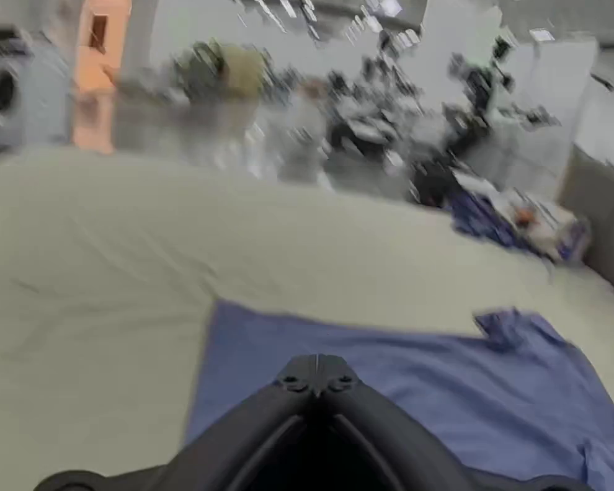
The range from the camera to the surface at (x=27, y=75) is 186.9 centimeters.
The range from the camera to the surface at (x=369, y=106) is 404.0 centimeters.
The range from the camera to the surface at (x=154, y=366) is 35.3 centimeters.
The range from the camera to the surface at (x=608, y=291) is 71.1 centimeters.
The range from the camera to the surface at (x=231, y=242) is 64.2 centimeters.
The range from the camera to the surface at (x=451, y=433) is 33.9 centimeters.
